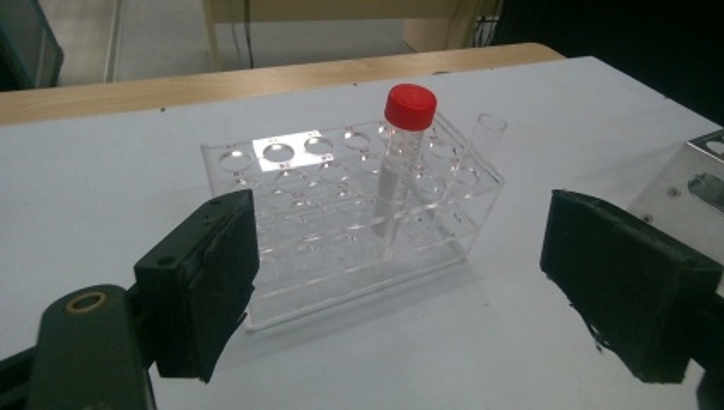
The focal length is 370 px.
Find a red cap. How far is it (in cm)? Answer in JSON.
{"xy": [410, 106], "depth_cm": 15.1}
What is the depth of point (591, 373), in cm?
21.1
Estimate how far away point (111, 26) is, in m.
2.034
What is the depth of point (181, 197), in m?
0.274
